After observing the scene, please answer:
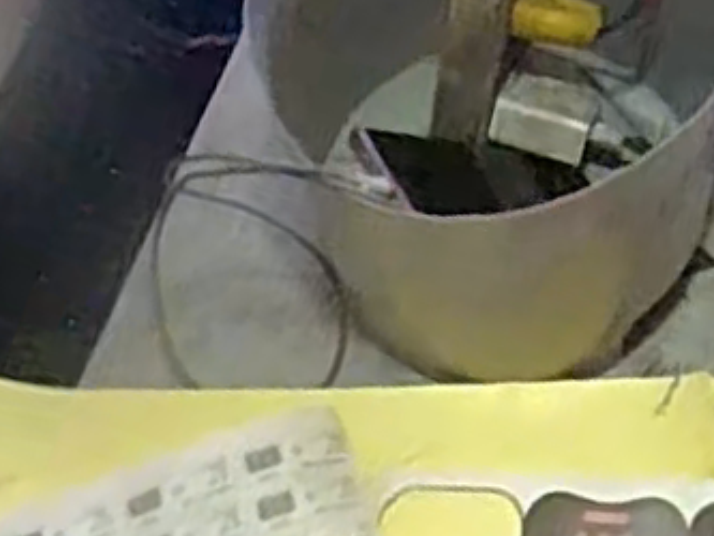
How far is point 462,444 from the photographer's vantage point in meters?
0.671

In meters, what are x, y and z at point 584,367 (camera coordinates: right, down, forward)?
(0.119, 0.052, 0.686)

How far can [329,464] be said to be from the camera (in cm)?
66.1

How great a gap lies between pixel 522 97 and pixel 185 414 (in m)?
0.236

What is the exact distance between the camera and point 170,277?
726 mm

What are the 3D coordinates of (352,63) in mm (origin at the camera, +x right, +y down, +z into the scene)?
(-2, -99, 636)

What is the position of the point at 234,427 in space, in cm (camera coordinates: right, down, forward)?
(-6.0, 7.9, 67.3)

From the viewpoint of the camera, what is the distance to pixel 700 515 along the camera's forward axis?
619 millimetres

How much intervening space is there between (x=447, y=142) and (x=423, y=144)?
0.013m

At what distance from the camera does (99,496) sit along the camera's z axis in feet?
2.211

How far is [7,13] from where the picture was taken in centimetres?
60.8

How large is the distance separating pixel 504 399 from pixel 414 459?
0.059m

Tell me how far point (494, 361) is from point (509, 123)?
0.127m

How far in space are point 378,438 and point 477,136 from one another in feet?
0.535

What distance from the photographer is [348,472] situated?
0.661 m

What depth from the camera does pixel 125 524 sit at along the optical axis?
26.04 inches

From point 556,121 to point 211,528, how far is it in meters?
0.264

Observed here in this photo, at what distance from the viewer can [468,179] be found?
2.302 feet
